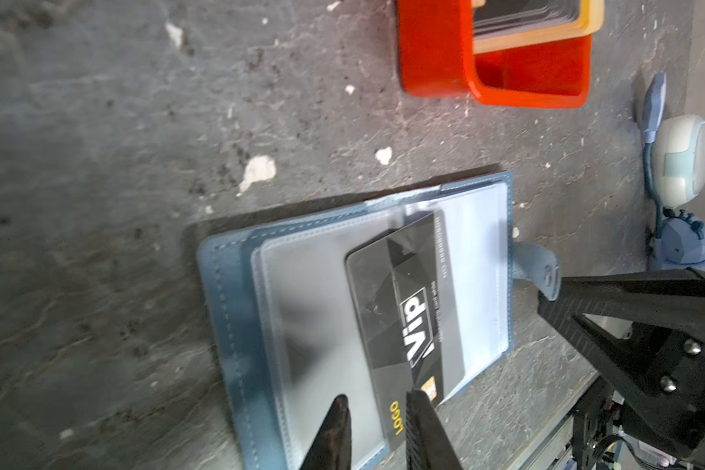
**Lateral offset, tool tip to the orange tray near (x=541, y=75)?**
right 8.3 cm

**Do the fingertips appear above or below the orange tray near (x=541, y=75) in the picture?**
below

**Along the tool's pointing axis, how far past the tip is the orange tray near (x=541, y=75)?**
11.6 cm

